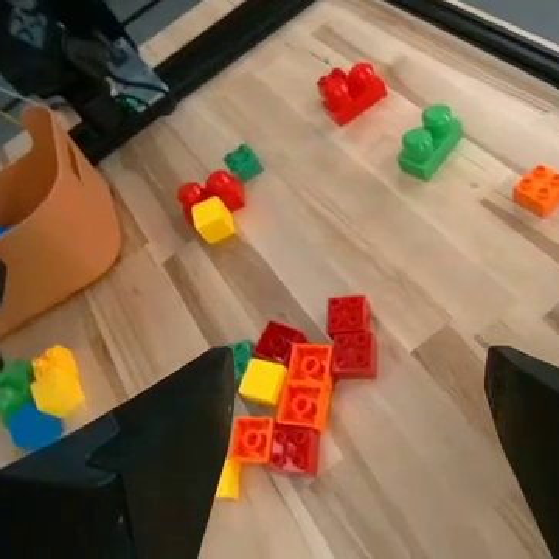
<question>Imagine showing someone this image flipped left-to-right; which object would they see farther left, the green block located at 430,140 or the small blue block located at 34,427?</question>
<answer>the green block</answer>
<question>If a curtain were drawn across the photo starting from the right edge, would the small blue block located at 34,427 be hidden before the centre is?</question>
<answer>no</answer>
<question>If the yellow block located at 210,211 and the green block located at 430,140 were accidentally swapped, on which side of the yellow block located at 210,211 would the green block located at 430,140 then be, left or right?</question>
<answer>left</answer>
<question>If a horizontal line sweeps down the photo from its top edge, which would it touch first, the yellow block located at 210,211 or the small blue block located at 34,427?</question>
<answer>the yellow block</answer>
